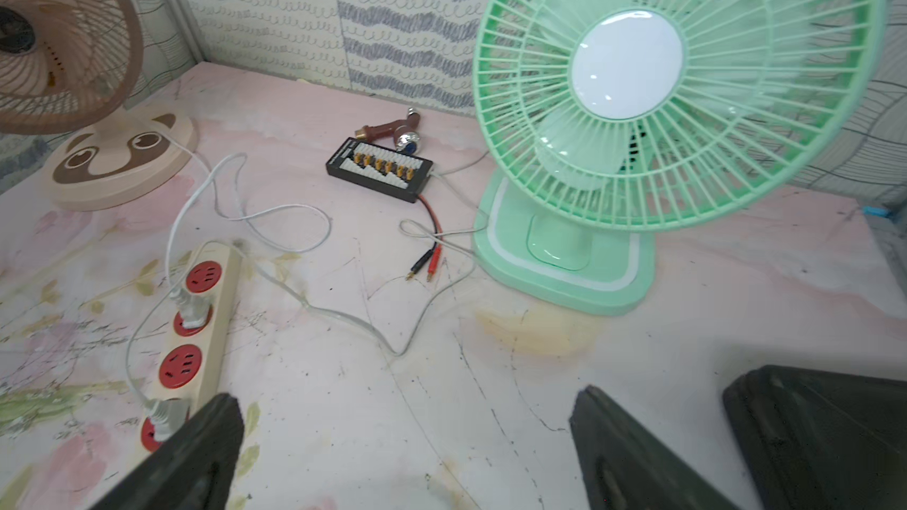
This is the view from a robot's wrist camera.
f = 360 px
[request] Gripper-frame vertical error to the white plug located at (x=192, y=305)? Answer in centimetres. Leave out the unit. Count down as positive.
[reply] 14.3
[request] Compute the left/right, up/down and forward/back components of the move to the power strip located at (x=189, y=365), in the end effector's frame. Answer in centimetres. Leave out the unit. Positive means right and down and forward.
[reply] -19.6, 18.1, 16.6
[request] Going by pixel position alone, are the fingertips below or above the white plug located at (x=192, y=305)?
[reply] below
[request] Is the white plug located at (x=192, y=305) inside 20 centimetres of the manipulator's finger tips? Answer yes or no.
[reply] no
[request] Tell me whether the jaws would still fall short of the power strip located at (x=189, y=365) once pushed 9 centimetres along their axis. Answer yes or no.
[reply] yes
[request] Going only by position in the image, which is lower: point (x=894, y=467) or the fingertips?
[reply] point (x=894, y=467)
